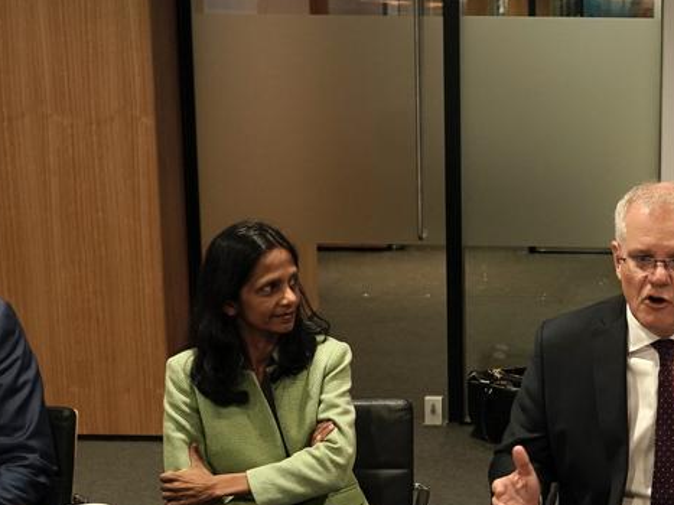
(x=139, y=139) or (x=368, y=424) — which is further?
(x=139, y=139)

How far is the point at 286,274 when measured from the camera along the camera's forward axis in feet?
9.39

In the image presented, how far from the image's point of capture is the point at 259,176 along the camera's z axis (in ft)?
19.1

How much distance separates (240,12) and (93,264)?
1343 millimetres

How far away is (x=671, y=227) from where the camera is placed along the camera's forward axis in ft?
8.06

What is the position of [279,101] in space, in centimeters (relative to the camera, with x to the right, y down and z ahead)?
(-27, -71, 574)

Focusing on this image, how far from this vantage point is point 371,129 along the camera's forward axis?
569 centimetres

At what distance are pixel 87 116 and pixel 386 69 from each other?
4.44 feet

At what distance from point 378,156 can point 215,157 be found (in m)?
0.78

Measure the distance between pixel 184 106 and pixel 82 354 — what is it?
4.06ft

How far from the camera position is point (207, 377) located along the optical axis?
289 centimetres

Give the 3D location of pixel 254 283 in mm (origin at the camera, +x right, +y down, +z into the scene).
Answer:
(-189, 73, 2842)

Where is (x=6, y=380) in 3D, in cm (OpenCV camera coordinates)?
(-79, 31, 299)

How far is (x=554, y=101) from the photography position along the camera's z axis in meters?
5.53

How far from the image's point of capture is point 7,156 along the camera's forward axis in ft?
18.1

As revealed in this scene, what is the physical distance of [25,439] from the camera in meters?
2.97

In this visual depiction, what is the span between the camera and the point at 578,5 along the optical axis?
215 inches

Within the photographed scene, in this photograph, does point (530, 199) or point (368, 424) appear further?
point (530, 199)

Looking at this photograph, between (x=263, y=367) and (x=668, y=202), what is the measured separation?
1063 millimetres

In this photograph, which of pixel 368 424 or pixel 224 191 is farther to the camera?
pixel 224 191

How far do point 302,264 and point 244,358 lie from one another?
2.95 metres
